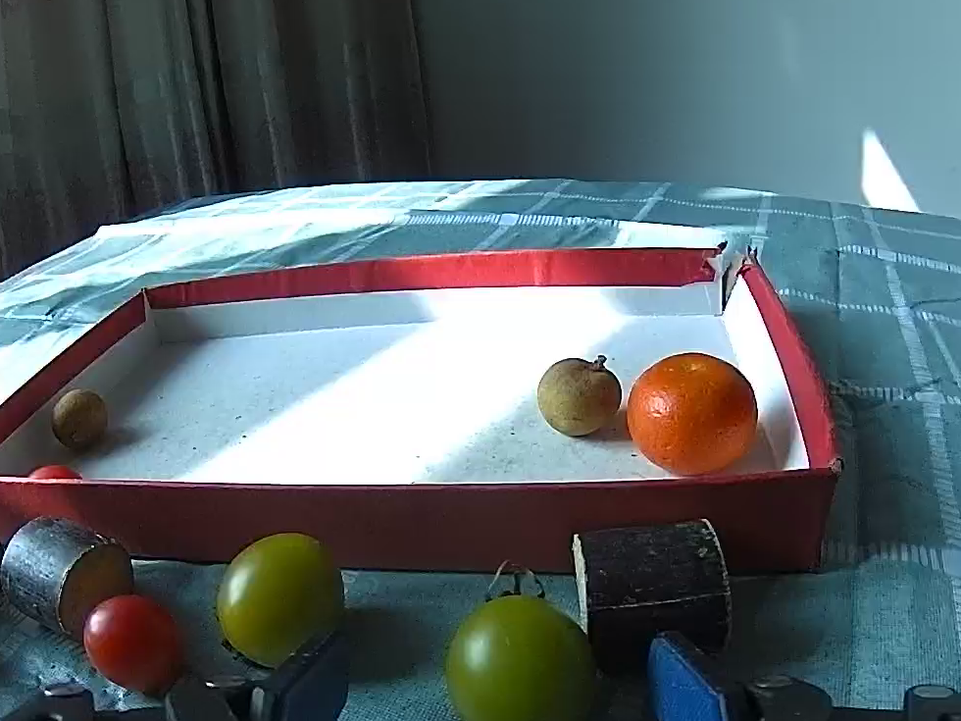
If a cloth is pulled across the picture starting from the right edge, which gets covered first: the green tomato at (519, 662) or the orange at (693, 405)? the orange
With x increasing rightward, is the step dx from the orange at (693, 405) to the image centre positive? no
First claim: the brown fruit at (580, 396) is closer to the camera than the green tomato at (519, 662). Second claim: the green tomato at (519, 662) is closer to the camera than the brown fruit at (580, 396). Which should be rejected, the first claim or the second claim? the first claim
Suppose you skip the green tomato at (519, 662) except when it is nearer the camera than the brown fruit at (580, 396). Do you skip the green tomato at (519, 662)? no
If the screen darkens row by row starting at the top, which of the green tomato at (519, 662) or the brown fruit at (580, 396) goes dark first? the brown fruit
